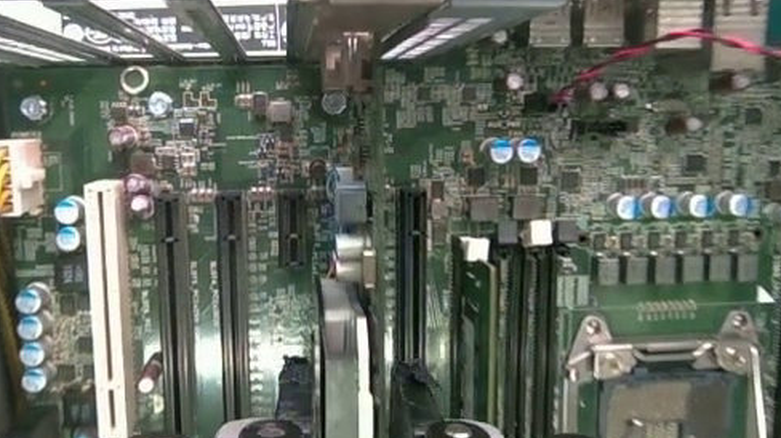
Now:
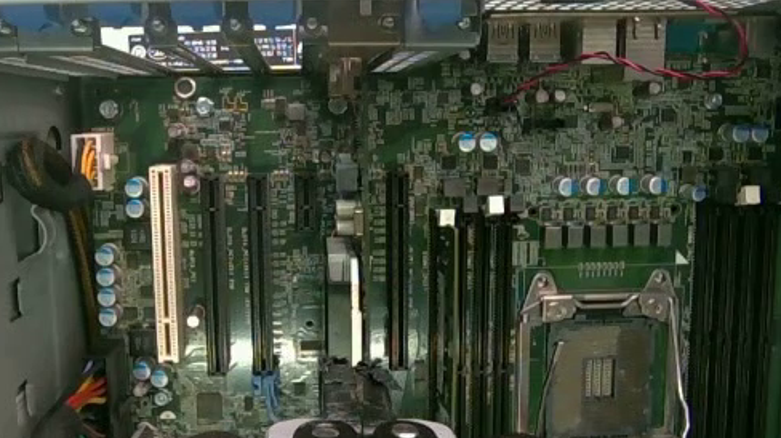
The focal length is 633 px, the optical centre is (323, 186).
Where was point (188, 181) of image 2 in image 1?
[137, 202]
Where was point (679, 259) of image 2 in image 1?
[762, 297]
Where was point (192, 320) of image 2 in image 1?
[145, 383]
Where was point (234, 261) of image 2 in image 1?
[200, 304]
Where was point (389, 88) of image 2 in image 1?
[401, 81]
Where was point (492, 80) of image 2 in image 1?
[532, 71]
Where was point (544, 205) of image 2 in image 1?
[597, 230]
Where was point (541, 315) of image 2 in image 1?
[592, 370]
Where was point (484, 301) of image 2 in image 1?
[520, 353]
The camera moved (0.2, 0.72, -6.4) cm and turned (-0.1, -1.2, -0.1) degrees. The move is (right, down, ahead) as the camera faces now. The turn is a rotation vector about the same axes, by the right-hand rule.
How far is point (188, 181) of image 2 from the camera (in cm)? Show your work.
Same point in image 1: (137, 202)
Lens distortion: small
With the camera's turn undone = (137, 202) rotated by (0.1, 1.2, 0.1) degrees = (151, 200)
Disparity in x = 151 - 188 = -37 px
Pixels from centre = 151 - 323 = -172 px
Depth = (focal length * move right - pixels from centre * move ahead) / disparity = (633 * 0.2 - (-172) * (-6.4)) / (-37) = (126.6 - 1100.8) / (-37) = -974.2 / (-37) = 26.3 cm
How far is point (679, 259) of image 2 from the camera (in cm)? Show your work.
Same point in image 1: (762, 297)
Lens distortion: small
With the camera's turn undone = (762, 297) rotated by (0.1, 1.2, 0.1) degrees = (782, 298)
Disparity in x = 782 - 679 = 103 px
Pixels from centre = 782 - 323 = 459 px
Depth = (focal length * move right - pixels from centre * move ahead) / disparity = (633 * 0.2 - 459 * (-6.4)) / 103 = (126.6 - (-2937.6)) / 103 = 3064.2 / 103 = 29.7 cm
